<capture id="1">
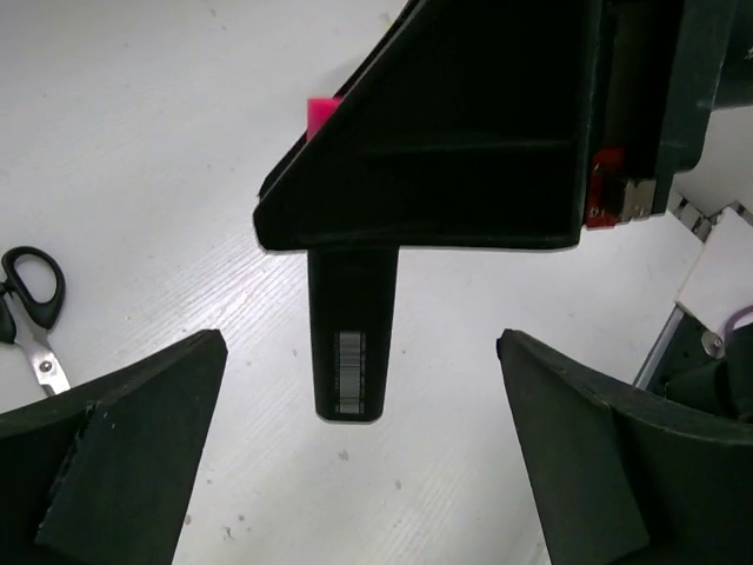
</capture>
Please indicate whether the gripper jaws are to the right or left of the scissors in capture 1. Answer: right
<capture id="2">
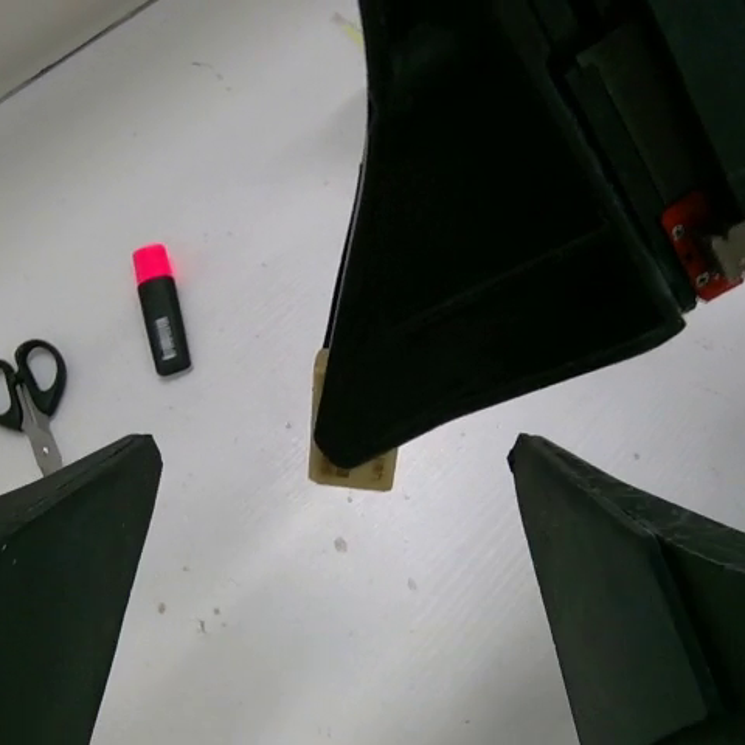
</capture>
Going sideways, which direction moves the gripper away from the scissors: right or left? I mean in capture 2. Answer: right
